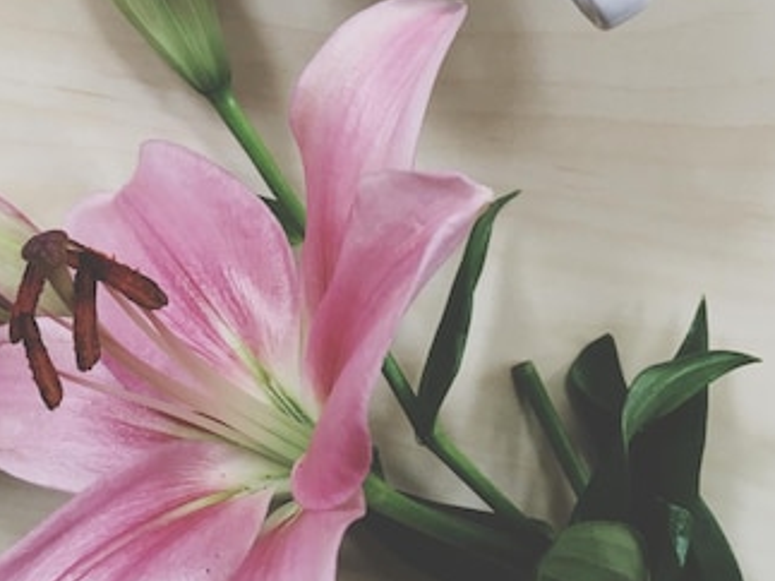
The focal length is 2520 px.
The camera sees the lily petal seen at (373, 313) at a depth of 0.396 meters.
